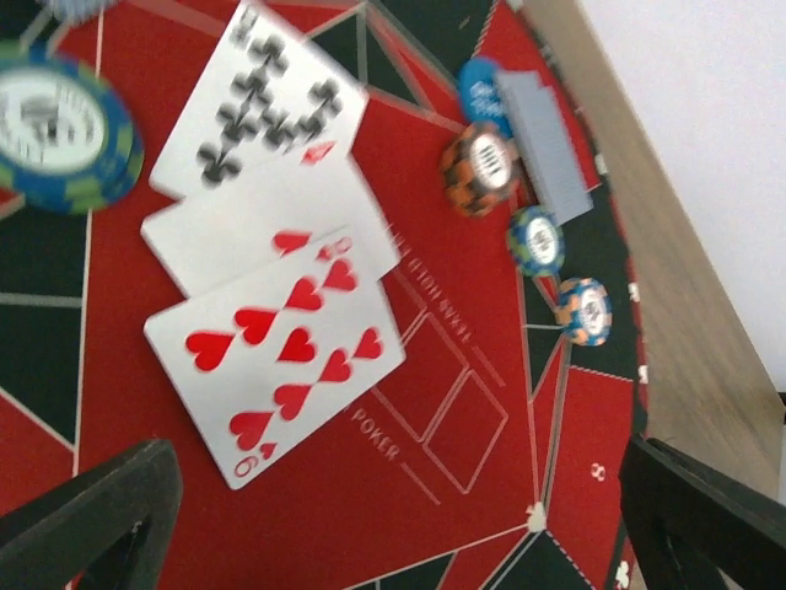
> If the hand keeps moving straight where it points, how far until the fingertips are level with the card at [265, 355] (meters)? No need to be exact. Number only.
0.07
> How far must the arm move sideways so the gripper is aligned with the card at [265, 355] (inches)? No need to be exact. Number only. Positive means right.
-2
